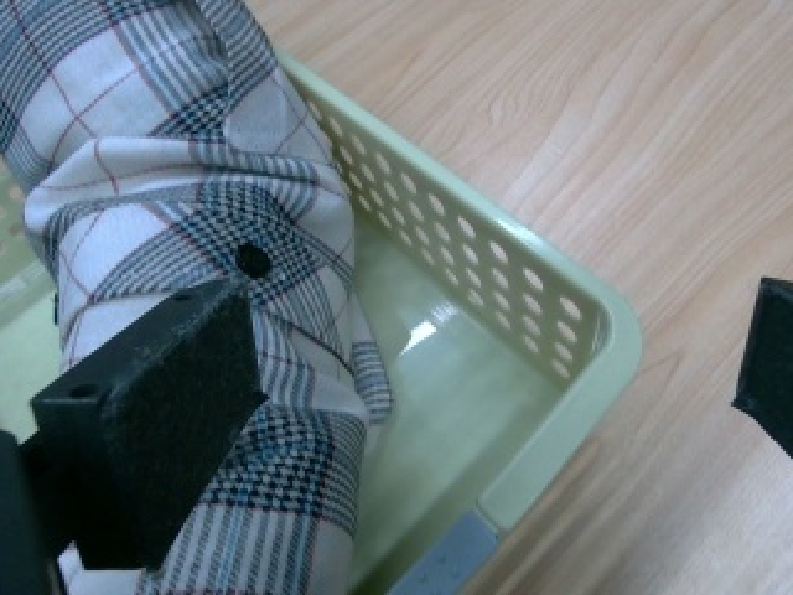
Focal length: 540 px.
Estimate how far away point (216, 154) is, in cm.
17.3
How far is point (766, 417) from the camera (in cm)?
9.0
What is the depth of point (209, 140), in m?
0.171
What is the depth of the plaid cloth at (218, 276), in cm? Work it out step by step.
True size ≈ 9.9 cm
Edge pixels: (57, 327), (352, 234)
Apparent size = √((352 - 57)² + (327 - 234)²) = 309 px
Depth = focal length · true size / apparent size = 540 · 9.9 / 309 = 17.3 cm
